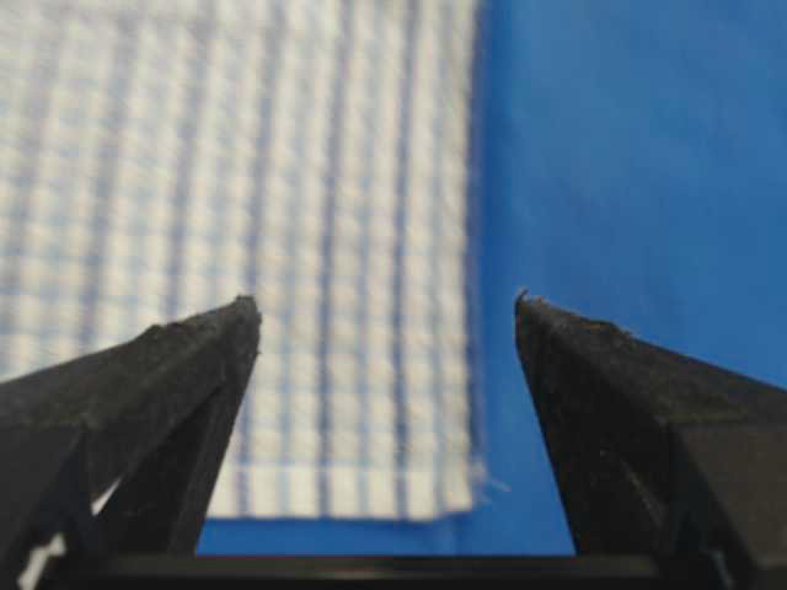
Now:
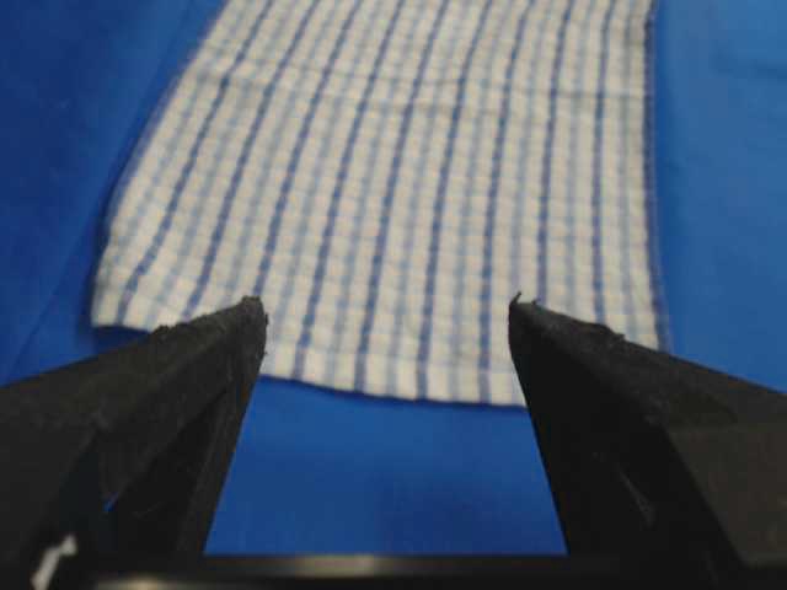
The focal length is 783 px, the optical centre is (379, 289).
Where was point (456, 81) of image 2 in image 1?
out of view
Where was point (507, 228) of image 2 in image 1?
[277, 233]
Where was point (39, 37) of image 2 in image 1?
out of view
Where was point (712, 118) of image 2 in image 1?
[561, 37]
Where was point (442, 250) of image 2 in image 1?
[182, 278]
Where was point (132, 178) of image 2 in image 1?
out of view
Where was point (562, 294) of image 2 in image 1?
[349, 340]
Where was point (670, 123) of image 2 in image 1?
[507, 46]
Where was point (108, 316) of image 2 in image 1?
out of view
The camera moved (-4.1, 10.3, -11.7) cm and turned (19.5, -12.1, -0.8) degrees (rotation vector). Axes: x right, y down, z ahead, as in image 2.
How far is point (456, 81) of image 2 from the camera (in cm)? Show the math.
In image 1: out of view, so can't triangulate
Depth by eye ≈ 44.7 cm
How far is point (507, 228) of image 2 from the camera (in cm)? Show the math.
In image 1: (277, 233)
Lens distortion: small
Corrected for the turn = (277, 233) rotated by (-19.5, 12.1, 0.8) degrees = (443, 505)
Disparity in y = 505 - 228 = 277 px
Pixels from centre = 505 - 289 = 216 px
Depth = (focal length × move down - pixels from centre × move ahead) / disparity = (783 × 10.3 - 216 × (-11.7)) / 277 = (8064.9 - (-2527.2)) / 277 = 10592.1 / 277 = 38.2 cm
